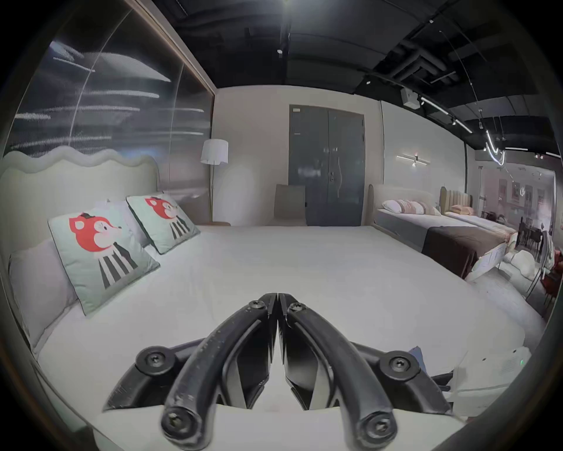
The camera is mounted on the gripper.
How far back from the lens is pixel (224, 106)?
2392 millimetres

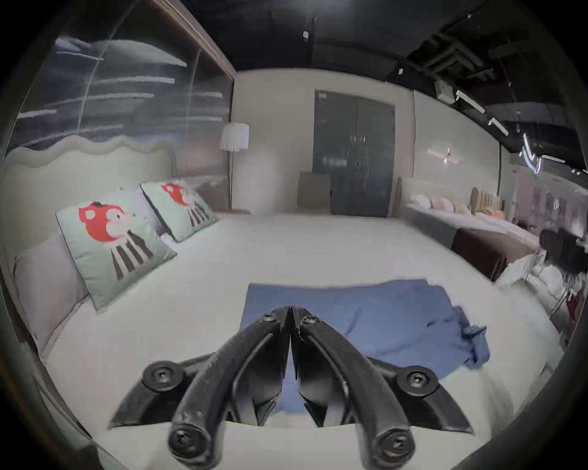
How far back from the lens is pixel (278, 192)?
2752 millimetres

